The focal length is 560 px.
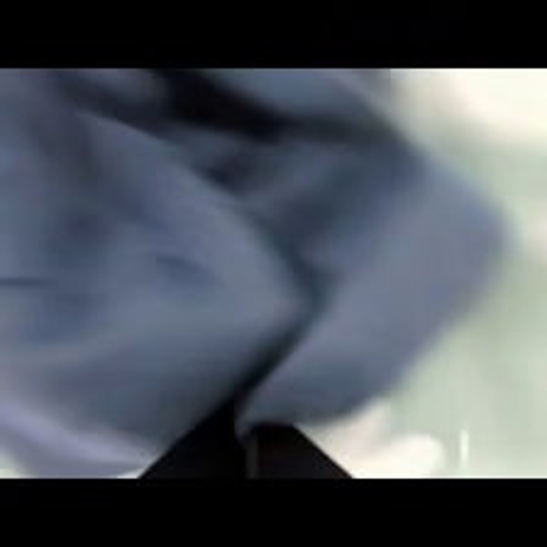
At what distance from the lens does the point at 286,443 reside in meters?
0.15

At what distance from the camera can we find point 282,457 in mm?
143
